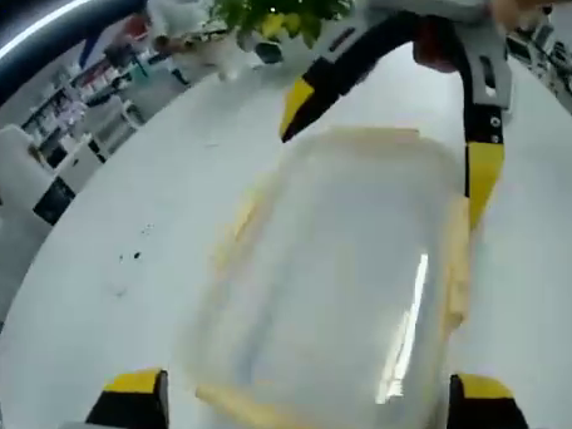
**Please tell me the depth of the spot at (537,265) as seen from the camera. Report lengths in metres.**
Approximately 0.131 m

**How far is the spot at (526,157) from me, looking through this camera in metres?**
Approximately 0.204 m

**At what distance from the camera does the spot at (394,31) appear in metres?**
Approximately 0.140 m

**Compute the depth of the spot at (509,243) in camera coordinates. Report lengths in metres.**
Approximately 0.152 m

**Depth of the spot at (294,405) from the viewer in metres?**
Approximately 0.127 m

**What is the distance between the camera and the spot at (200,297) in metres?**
Approximately 0.213 m

